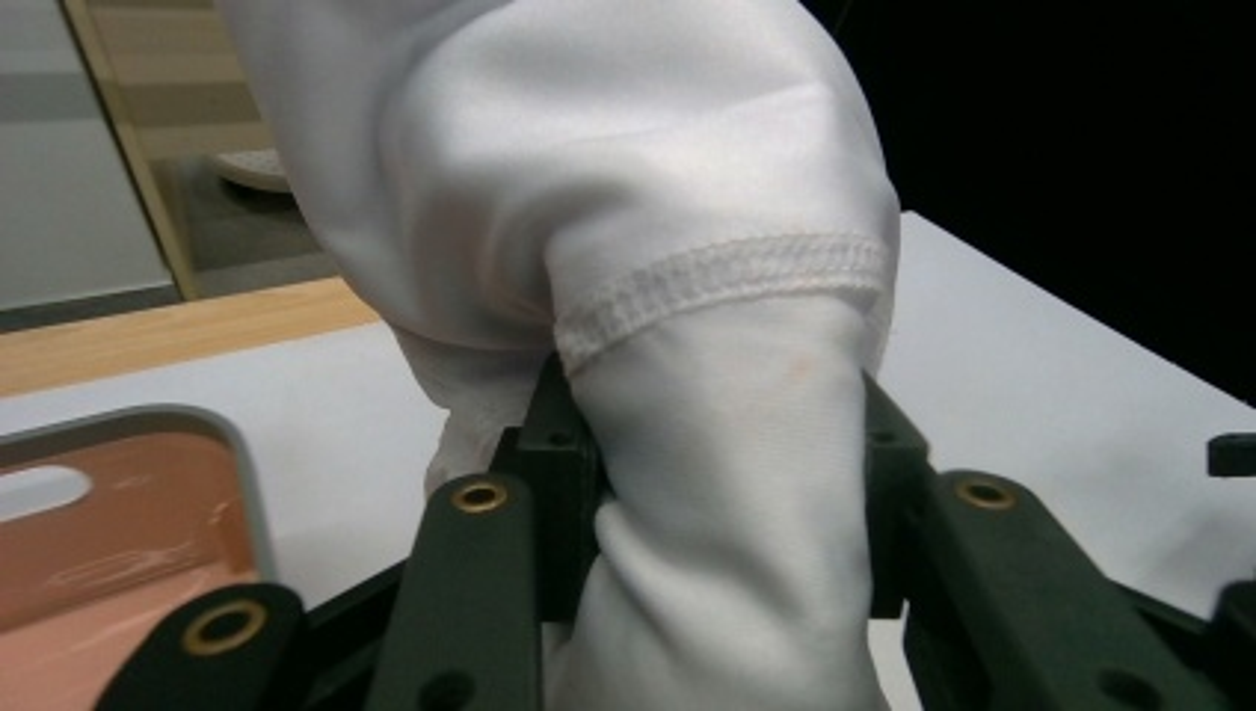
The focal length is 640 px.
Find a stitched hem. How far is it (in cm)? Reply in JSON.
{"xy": [756, 268], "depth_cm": 6.9}
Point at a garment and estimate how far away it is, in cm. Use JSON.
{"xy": [588, 170], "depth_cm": 7.3}
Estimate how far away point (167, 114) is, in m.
1.142
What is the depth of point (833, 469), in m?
0.071
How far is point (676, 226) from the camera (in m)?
0.070
